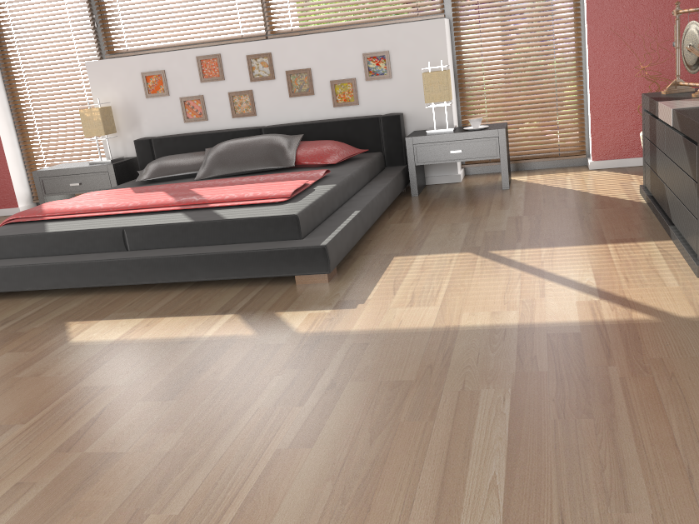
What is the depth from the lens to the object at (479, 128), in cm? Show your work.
Edges: (463, 128), (488, 126)
Physical size across the view ~ 18.0 cm
Size in the image = sqrt((488 - 463)**2 + (128 - 126)**2) = 25 px
Focal length ~ 740 px
Depth = focal length * physical size / size in the image = 740 * 18.0 / 25 = 532.8 cm
